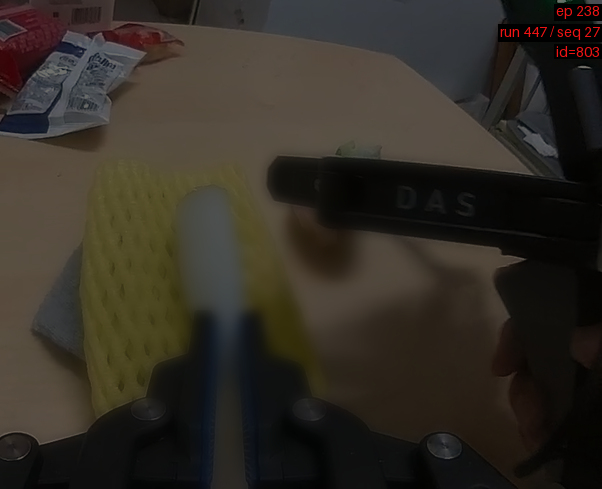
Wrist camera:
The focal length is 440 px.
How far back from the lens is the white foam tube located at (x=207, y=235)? roughly 5.1 inches
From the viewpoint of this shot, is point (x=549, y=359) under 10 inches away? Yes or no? yes
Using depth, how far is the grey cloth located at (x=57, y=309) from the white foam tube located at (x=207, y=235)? roughly 2.8 inches
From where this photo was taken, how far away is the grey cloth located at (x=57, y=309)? roughly 5.7 inches
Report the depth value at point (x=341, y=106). roughly 15.3 inches
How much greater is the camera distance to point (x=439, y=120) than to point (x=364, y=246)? roughly 8.0 inches
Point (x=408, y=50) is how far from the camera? roughly 73.8 inches
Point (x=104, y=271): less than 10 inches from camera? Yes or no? yes
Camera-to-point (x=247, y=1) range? roughly 62.8 inches
